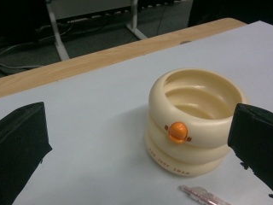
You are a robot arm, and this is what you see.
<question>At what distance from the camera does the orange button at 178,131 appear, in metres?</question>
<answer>About 0.172 m.</answer>
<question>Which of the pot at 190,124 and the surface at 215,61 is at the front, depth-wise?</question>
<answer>The pot at 190,124.</answer>
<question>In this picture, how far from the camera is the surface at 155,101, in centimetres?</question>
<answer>About 19.1 cm.</answer>
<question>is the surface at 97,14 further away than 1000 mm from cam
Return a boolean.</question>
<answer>True</answer>
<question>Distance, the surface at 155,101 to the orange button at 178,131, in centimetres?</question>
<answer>About 3.8 cm.</answer>
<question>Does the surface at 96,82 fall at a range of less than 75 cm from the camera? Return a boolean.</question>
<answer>True</answer>
